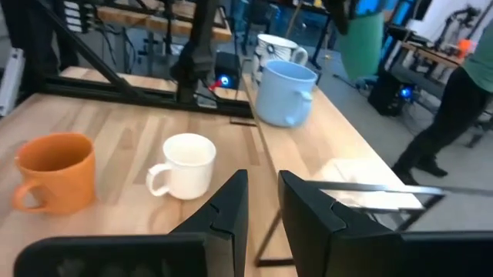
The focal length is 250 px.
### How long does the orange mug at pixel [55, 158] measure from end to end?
approximately 0.113 metres

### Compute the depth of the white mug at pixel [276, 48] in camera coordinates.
approximately 0.456 metres

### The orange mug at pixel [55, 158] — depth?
approximately 0.369 metres

